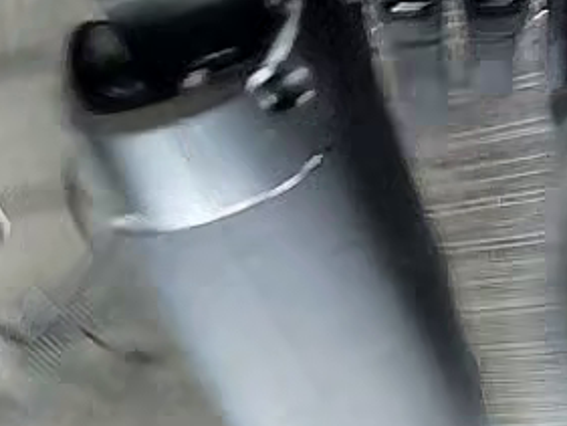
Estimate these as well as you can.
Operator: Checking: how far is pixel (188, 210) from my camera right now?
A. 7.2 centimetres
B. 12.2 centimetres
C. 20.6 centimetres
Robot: A
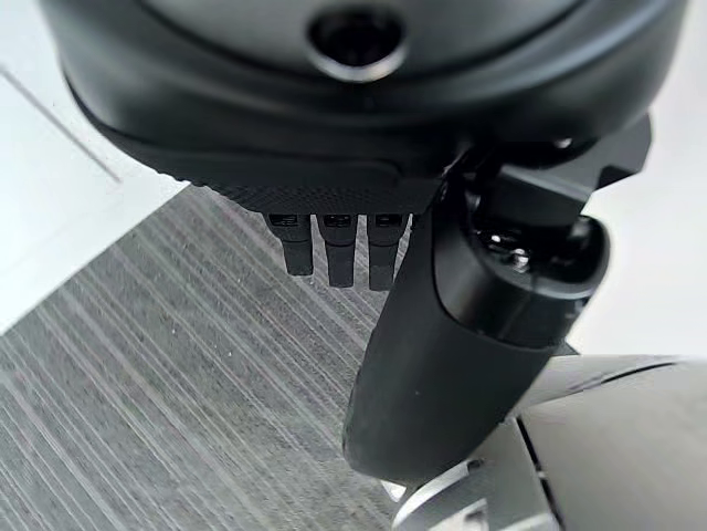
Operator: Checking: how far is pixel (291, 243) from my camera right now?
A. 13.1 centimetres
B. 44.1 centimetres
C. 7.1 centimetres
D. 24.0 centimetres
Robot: A
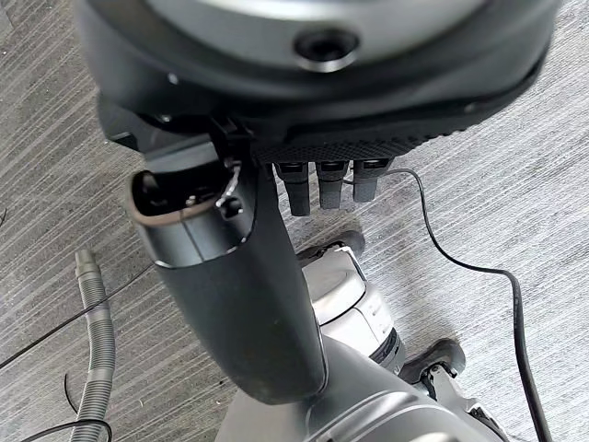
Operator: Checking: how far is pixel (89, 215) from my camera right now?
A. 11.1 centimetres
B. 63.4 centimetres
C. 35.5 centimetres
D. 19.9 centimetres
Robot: B
